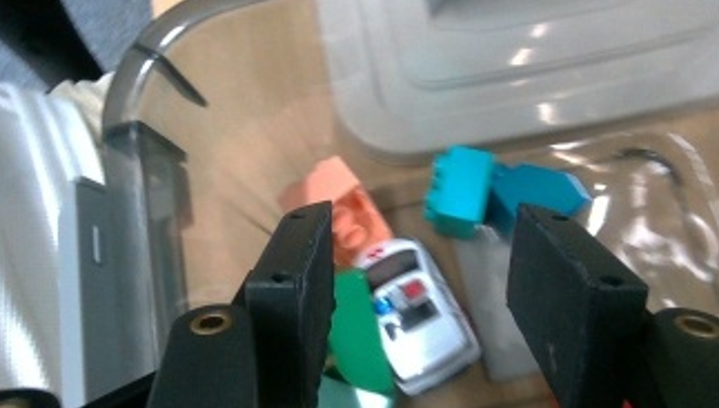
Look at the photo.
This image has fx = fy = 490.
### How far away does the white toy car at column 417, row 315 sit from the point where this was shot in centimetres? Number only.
18.0

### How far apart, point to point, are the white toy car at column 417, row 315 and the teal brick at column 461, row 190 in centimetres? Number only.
5.6

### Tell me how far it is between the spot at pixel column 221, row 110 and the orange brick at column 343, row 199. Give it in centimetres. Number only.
6.1

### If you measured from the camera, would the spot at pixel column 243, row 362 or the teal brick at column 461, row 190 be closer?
spot at pixel column 243, row 362

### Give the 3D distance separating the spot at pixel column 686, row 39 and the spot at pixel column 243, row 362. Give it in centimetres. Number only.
27.6

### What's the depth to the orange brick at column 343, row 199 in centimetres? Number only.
19.4

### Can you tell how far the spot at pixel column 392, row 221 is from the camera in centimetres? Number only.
23.5

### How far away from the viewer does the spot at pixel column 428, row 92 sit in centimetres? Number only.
24.9

